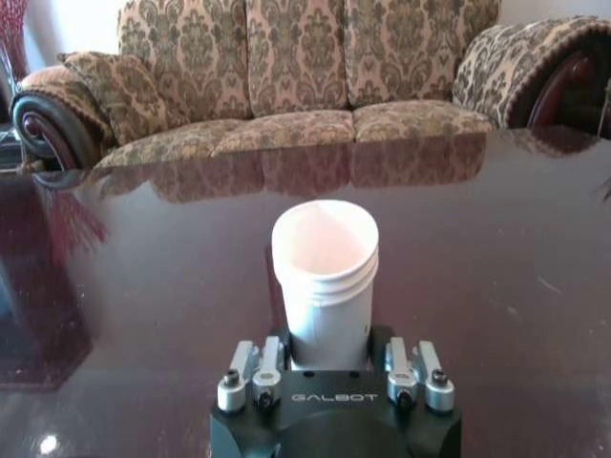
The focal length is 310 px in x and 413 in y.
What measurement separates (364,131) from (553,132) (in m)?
0.600

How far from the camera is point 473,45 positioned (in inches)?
58.70

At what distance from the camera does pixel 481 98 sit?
1247 millimetres

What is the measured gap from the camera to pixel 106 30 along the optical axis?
79.17 inches

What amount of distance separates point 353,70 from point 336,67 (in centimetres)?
9.2

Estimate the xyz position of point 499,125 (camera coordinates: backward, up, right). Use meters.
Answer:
(-1.100, 0.290, 0.682)

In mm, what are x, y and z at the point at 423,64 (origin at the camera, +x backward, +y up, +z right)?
(-1552, 638, 576)

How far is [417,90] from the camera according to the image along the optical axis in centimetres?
157.0

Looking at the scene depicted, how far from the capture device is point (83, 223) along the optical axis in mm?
541

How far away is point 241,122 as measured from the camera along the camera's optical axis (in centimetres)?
163.9

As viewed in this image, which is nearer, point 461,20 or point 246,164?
point 246,164

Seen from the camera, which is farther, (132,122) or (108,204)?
(132,122)

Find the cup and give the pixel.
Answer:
[326, 276]

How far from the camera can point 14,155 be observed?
1466mm

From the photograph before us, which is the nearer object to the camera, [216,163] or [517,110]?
[216,163]

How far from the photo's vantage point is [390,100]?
160.9 cm

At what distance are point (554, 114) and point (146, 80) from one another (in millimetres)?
1774

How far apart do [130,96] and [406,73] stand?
1337 mm
